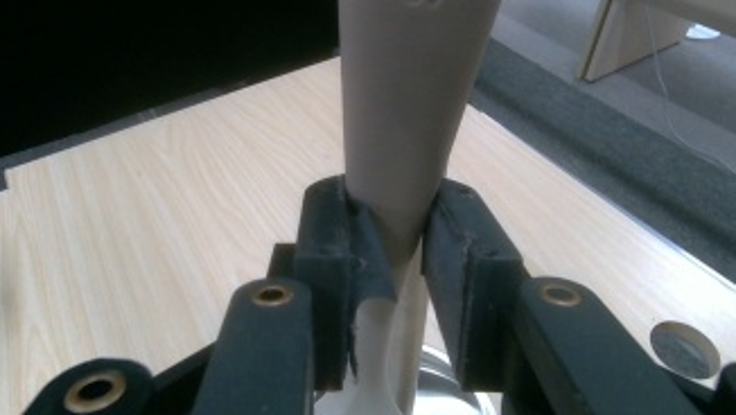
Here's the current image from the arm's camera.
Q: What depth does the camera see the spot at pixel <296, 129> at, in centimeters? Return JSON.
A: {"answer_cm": 61}
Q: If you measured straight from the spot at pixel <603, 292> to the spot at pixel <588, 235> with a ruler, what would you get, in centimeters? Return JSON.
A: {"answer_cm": 7}
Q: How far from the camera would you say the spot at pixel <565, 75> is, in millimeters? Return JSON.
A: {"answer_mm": 2097}
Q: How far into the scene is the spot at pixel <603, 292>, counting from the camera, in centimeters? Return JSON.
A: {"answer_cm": 45}
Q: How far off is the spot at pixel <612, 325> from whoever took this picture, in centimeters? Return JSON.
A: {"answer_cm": 7}
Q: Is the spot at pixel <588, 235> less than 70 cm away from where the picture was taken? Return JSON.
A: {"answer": true}
